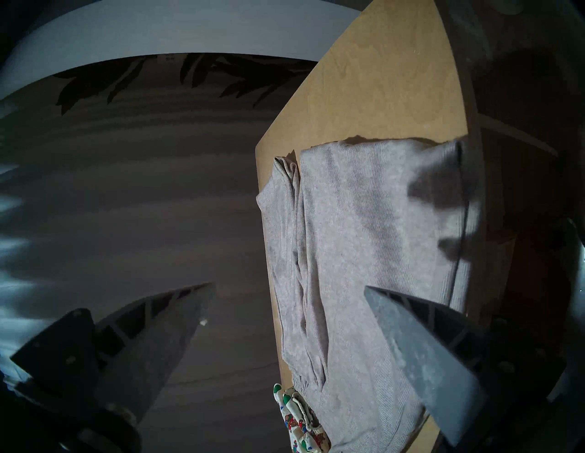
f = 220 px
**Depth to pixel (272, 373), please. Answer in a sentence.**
Seen from the camera, pixel (272, 373) lies at a depth of 125.6 centimeters.

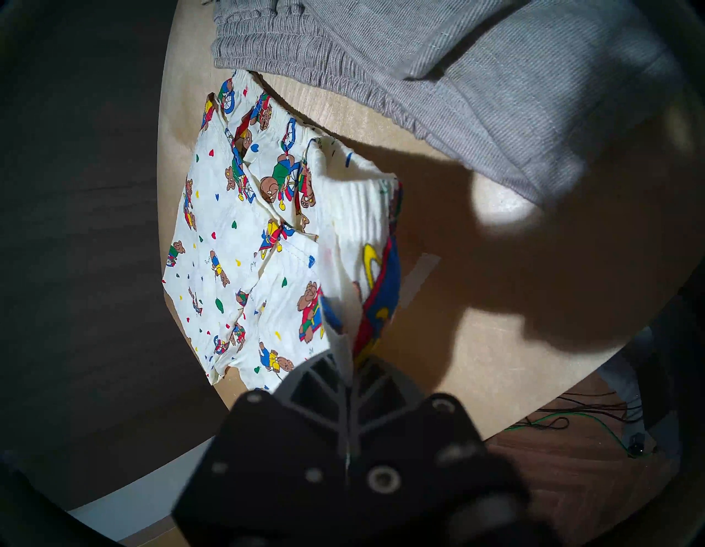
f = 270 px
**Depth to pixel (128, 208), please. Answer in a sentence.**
Seen from the camera, pixel (128, 208) lies at a depth of 86.7 centimeters.

